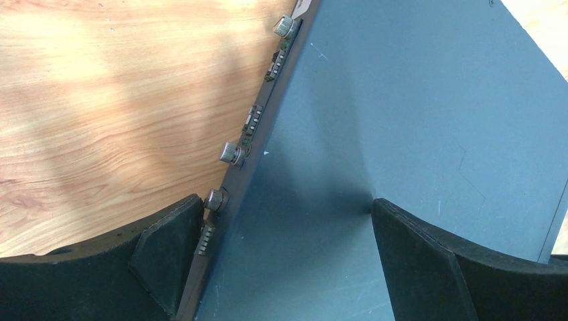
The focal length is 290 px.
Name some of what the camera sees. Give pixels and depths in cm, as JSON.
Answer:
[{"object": "thumbscrew", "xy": [217, 199], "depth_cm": 13.5}]

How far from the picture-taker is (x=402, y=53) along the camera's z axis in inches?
5.69

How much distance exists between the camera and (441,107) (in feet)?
0.530

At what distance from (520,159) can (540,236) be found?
0.083 meters

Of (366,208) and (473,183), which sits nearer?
(366,208)

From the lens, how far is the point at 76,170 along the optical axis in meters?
0.127

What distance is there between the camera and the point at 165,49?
13.5cm

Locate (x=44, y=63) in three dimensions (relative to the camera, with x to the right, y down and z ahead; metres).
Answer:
(-0.100, -0.041, 0.117)

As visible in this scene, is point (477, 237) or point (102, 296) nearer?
point (102, 296)

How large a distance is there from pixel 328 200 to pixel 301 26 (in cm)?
8.1

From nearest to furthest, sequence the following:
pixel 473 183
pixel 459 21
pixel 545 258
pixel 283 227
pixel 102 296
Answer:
pixel 102 296
pixel 283 227
pixel 459 21
pixel 473 183
pixel 545 258

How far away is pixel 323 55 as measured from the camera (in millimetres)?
126

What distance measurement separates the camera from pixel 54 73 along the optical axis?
11.9cm

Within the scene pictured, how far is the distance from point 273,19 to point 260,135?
72mm

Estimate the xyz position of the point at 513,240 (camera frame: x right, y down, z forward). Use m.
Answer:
(0.172, 0.059, 0.218)

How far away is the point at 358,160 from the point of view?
0.465ft

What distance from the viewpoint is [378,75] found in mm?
140

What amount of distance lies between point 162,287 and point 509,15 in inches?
9.35
